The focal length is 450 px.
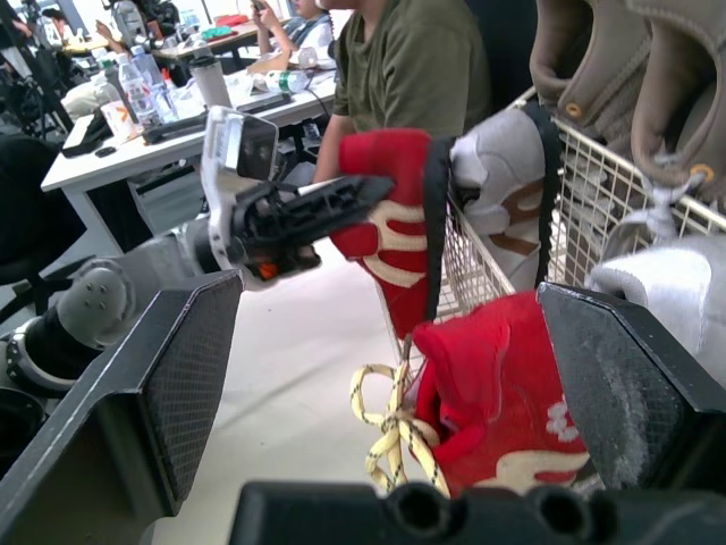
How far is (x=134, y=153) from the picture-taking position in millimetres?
1105

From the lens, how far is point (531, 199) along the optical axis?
0.29 meters

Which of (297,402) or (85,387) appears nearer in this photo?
(85,387)

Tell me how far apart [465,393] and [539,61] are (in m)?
0.24

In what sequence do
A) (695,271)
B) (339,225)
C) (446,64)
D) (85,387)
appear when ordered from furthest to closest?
(446,64) → (339,225) → (695,271) → (85,387)

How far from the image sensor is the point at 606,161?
248 mm

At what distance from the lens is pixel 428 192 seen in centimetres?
25.4

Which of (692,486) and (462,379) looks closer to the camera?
(692,486)

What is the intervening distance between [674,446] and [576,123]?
0.822ft

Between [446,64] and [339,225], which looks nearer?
[339,225]

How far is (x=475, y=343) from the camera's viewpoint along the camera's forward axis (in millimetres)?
138

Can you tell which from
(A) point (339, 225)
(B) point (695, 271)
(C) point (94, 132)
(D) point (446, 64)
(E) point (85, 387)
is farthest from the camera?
(C) point (94, 132)

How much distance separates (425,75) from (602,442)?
2.881ft

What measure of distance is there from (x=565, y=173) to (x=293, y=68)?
4.367 ft

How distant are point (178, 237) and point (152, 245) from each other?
0.02 metres

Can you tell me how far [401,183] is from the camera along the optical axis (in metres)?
0.26

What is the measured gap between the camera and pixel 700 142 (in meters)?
0.17

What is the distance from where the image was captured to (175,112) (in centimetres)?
128.0

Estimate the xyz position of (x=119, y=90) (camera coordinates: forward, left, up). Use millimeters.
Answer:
(1219, 677, 518)

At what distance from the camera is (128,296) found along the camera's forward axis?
29.5cm

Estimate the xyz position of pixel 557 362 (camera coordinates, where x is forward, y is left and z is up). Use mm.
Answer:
(97, -43, -19)

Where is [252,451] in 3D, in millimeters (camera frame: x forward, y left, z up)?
(331, 83, -131)

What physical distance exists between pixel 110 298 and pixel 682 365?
1.026 ft
